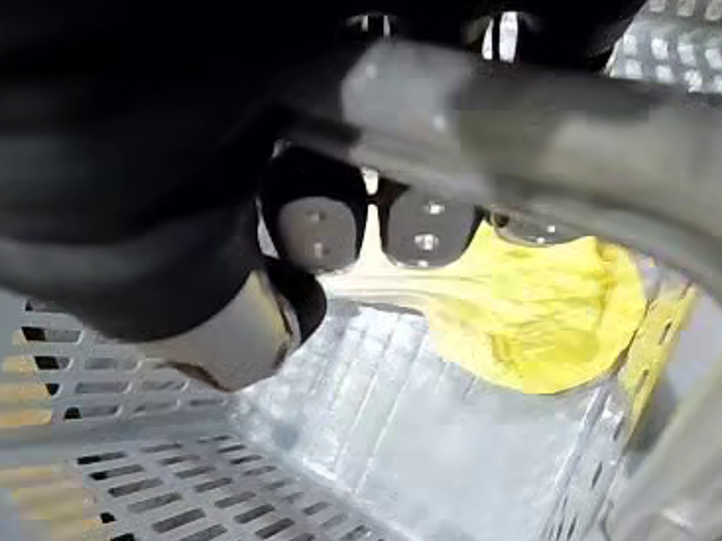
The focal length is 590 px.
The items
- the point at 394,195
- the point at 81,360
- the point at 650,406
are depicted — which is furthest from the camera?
the point at 81,360

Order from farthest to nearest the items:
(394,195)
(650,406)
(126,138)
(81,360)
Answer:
1. (81,360)
2. (650,406)
3. (394,195)
4. (126,138)

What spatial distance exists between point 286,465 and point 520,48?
312 millimetres

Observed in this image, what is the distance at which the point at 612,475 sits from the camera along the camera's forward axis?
5.67 inches

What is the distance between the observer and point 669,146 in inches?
1.97

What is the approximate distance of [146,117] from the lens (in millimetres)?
52

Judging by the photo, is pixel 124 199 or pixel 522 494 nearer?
pixel 124 199

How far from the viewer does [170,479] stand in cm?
29.2

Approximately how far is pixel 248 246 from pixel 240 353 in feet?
0.076

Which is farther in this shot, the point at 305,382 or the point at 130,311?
the point at 305,382

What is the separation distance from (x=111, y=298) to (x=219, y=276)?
13 mm

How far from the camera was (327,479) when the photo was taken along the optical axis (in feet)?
1.118

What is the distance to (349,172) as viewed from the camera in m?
0.095

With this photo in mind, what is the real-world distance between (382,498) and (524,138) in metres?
0.312

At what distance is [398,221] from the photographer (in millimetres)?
97

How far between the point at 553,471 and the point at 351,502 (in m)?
0.112

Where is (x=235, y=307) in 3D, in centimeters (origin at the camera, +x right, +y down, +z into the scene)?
(-1.8, 0.5, 8.4)

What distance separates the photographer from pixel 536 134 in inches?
2.10

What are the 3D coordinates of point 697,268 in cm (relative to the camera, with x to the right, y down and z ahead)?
(3.0, 0.0, 5.5)

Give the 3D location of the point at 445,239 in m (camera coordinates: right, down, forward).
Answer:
(0.014, -0.005, 0.101)

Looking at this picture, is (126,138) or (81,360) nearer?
(126,138)

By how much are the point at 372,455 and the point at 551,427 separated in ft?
0.323

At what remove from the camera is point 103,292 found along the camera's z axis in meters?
0.065
